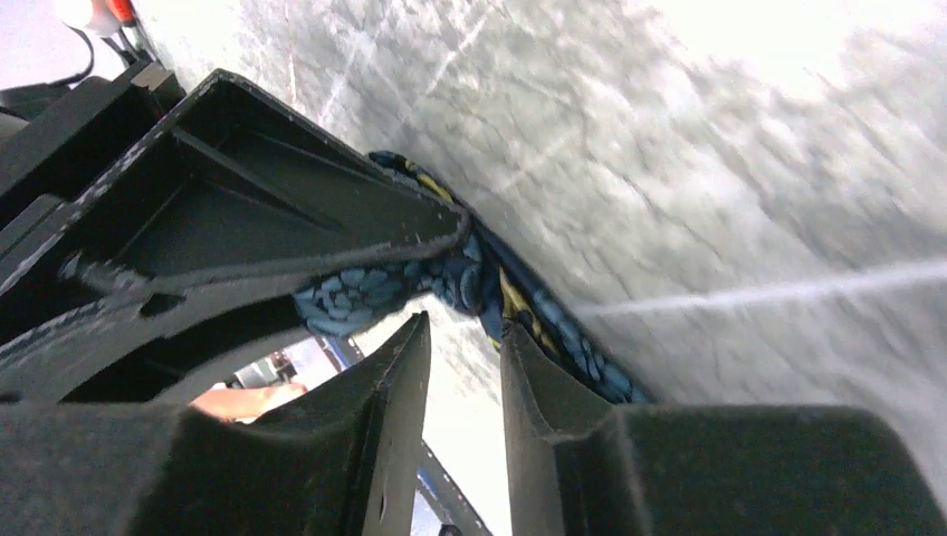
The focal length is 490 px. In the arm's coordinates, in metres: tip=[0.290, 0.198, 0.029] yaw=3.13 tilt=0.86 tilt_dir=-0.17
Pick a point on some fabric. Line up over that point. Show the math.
Fabric: at (478, 276)
Where the gripper would land: (486, 311)
Offset right in the picture: about -0.002 m
Offset up in the picture: about 0.014 m
Picture right, in the arm's axes = (cos(yaw), sin(yaw)) = (cos(3.13), sin(3.13)) = (-1.000, 0.012)
Picture up, in the arm's axes = (-sin(yaw), cos(yaw)) = (-0.012, -1.000)
Move = offset right * picture right + offset up * picture up = -0.002 * (-1.000, 0.012) + 0.014 * (-0.012, -1.000) = (0.002, -0.014) m
Goal = tip + move = (0.290, 0.198) + (0.002, -0.014) = (0.292, 0.184) m
Distance to move = sqrt(0.002^2 + (-0.014)^2) = 0.014 m
Lined up before the move (within 0.02 m)? 0.014 < 0.02, so yes
